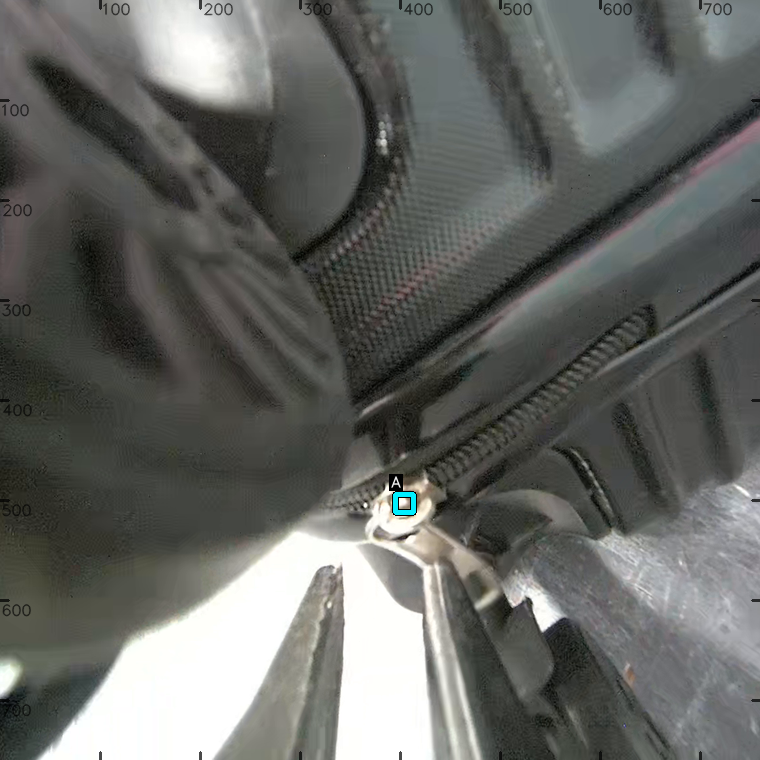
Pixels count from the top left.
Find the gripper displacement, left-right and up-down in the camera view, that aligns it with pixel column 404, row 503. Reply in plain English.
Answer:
Before approaching pixel column 404, row 503, the arm must first move 0.3 centimeters to the right and 2.1 centimeters up.
